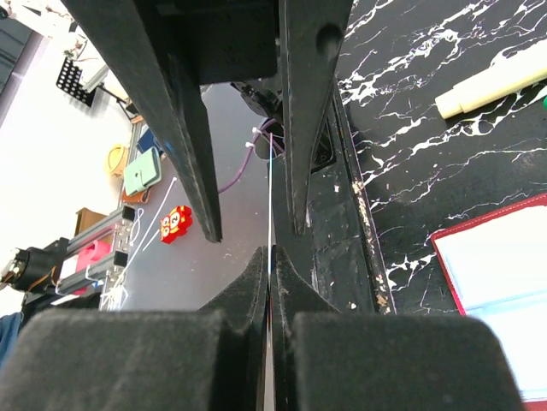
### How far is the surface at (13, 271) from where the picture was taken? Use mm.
It's roughly 800 millimeters from the lens.

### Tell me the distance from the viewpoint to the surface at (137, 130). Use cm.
Roughly 92.8 centimeters.

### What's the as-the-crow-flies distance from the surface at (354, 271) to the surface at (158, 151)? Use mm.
About 535 millimeters, straight-line.

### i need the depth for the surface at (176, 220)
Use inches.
Its depth is about 23.7 inches.

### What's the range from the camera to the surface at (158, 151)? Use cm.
Maybe 73.7 centimeters.

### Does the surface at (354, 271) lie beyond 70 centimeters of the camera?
No.

